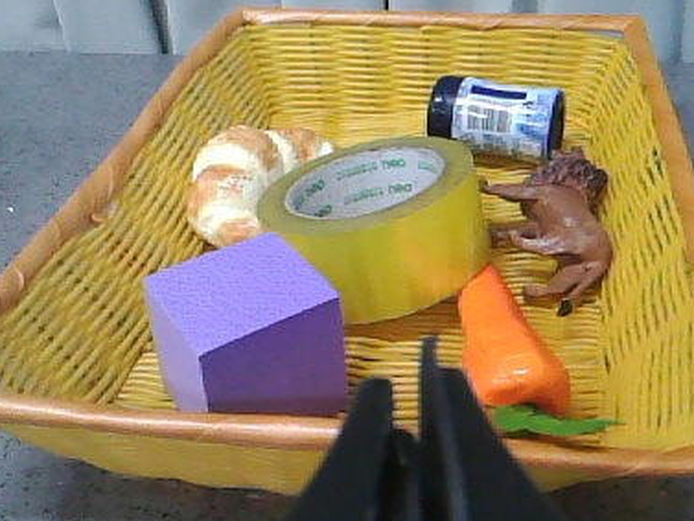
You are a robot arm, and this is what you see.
Left/right offset of the brown toy animal with respect to the end effector? Roughly is fine. Tell me briefly. Best guess: 8 cm to the right.
Q: lateral offset of the croissant from the end effector's fingertips. Roughly is fine. Tell me briefly. 9 cm to the left or so.
Left/right offset of the small dark jar with respect to the end effector? Roughly is fine. Tell me briefly. Around 5 cm to the right.
Report fingertip-to-purple block range. Roughly is fine. Tell me briefly. About 23 cm.
In the direction the gripper is pointing, how far off is the carrot? Roughly is fine. Tell me briefly. Looks like 22 cm.
from the fingertips, is the tape under 50 cm away Yep
you're the gripper. is the yellow basket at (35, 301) less than 60 cm from your fingertips? Yep
left or right of the jaws: the carrot
Answer in a sentence. The answer is right.
